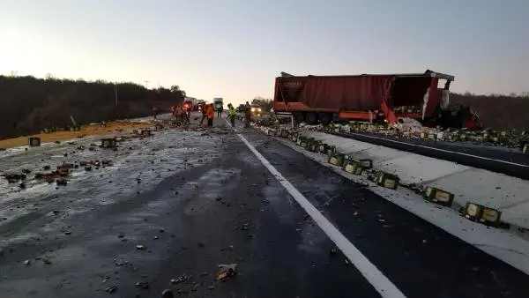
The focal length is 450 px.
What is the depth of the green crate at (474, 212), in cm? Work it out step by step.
Opposite edges: (464, 208), (481, 213)
True span ≈ 25.3 cm
Span in the image = √((481 − 464)² + (213 − 208)²) = 18 px
Depth = focal length × true span ÷ span in the image = 450 × 25.3 ÷ 18 = 632.5 cm
